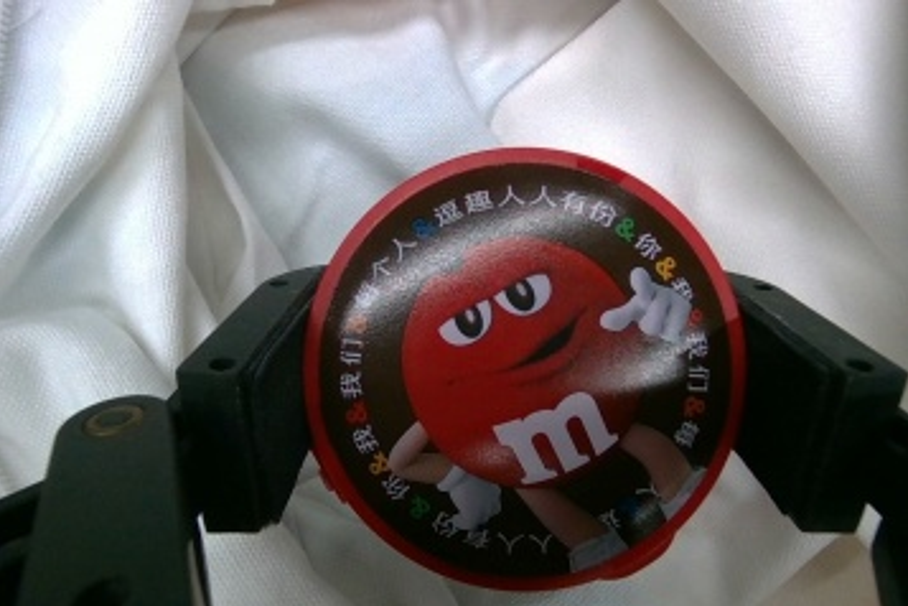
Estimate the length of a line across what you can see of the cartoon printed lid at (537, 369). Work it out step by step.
Physical size ≈ 5.8 cm
Endpoints: (306, 369), (743, 369)
Size in the image = 743 − 306 = 437 px
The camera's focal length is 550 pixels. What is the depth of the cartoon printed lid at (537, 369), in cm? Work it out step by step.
Distance = focal length × physical size ÷ size in the image = 550 × 5.8 ÷ 437 = 7.3 cm
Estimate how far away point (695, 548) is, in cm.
14.3
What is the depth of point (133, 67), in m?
0.11
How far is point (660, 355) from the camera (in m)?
0.07
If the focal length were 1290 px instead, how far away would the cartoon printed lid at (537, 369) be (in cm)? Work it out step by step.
Distance = focal length × physical size ÷ size in the image = 1290 × 5.8 ÷ 437 = 17.1 cm
